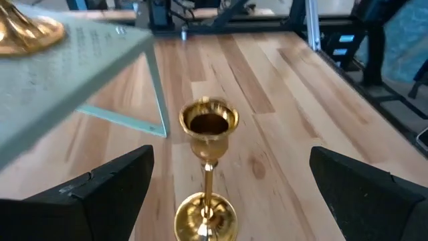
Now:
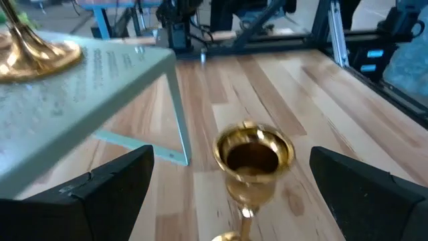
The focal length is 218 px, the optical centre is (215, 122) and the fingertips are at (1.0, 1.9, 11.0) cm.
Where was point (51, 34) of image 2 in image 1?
[30, 9]
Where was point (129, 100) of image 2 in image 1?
[114, 78]
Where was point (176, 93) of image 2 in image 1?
[155, 70]
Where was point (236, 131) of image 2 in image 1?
[197, 105]
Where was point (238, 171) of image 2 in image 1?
[200, 134]
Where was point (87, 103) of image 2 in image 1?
[73, 80]
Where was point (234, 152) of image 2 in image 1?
[196, 121]
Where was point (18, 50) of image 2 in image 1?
[4, 28]
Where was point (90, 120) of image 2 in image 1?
[75, 97]
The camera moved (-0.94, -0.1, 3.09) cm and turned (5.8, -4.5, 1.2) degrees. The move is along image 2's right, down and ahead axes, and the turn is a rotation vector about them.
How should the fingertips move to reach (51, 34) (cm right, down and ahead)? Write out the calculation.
Same point in image 1: (30, 9)
Lens distortion: small
Without the rotation = (30, 9) rotated by (-5.8, 4.5, -1.2) degrees = (63, 45)
Parallax in x = 63 - 51 = 12 px
Pixels from centre = 63 - 215 = -152 px
Depth = (focal length · move right - pixels from centre · move ahead) / parallax = (218 · (-0.94) - (-152) · 3.09) / 12 = (-204.92 - (-469.68)) / 12 = 264.76 / 12 = 22.1 cm
Right of the camera ≈ -16.9 cm
Down from the camera ≈ -9.1 cm
From the fingertips = (right, down, depth) - fingertips = (-16.9, -9.1, 22.1) - (1.0, 1.9, 11.0) = (-17.9, -11.0, 11.1) cm
Between the fingers? no
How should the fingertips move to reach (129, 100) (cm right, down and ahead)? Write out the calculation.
Same point in image 1: (114, 78)
Lens distortion: small
Without the rotation = (114, 78) rotated by (-5.8, 4.5, -1.2) degrees = (135, 103)
Parallax in x = 135 - 129 = 6 px, too small to triangulate
Estimated depth ≈ 15.0 cm
Right of the camera = (x - centre x) · depth / focal length = (129 - 215) · 15.0 / 218 = -5.9 cm
Down from the camera = (y - centre y) · depth / focal length = (100 - 122) · 15.0 / 218 = -1.5 cm
From the fingertips = (right, down, depth) - fingertips = (-5.9, -1.5, 15.0) - (1.0, 1.9, 11.0) = (-6.9, -3.4, 4.0) cm
Between the fingers? no
